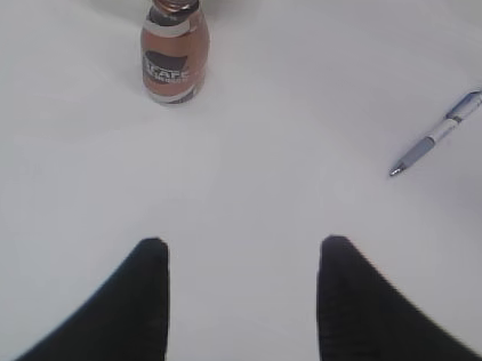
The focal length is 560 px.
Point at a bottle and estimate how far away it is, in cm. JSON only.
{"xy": [176, 39], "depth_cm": 43.2}
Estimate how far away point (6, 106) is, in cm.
50.3
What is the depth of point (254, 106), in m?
0.533
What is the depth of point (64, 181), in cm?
48.5
